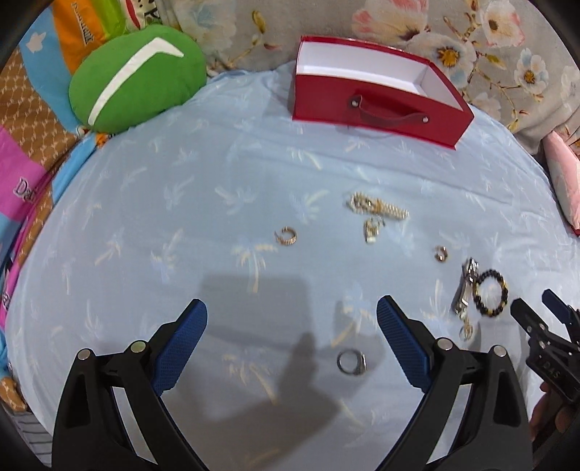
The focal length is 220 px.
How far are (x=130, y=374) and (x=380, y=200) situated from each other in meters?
0.25

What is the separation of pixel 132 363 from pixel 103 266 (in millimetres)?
203

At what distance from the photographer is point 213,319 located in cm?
16.5

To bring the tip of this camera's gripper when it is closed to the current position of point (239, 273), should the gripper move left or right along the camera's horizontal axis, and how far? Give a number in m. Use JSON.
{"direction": "left", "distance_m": 0.044}

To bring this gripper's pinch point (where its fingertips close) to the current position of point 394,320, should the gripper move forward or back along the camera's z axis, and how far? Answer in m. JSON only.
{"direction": "back", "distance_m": 0.041}

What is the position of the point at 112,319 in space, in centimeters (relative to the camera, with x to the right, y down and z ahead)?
(-17.2, 8.1, 15.4)

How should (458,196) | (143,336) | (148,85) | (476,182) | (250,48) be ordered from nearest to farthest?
1. (143,336)
2. (458,196)
3. (476,182)
4. (148,85)
5. (250,48)

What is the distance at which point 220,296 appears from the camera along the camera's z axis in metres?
0.18

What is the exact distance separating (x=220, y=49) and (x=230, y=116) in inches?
11.07

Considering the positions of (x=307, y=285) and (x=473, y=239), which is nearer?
(x=307, y=285)

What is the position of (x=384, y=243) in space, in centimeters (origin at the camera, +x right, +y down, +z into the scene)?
(9.4, 0.8, 20.8)

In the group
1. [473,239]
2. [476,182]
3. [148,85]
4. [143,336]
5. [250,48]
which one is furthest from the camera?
[250,48]

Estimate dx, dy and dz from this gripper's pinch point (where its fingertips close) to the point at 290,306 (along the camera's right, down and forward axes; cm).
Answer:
(0.1, 2.2, 4.3)

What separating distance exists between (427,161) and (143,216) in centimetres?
41.1

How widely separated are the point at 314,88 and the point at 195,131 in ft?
0.67

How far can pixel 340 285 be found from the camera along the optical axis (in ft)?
0.60

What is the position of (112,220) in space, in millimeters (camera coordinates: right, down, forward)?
(-227, -19, 219)

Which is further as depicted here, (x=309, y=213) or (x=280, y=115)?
(x=280, y=115)

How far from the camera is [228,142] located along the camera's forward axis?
299 mm

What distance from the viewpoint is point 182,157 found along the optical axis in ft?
0.93

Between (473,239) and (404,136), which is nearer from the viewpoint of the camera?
(473,239)

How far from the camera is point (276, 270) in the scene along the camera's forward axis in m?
0.19

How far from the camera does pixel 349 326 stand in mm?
163

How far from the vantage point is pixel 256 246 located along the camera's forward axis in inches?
8.01

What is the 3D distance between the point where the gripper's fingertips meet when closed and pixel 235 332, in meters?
0.07

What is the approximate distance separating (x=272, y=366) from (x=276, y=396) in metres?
0.02

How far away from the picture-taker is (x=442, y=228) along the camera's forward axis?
0.721 ft
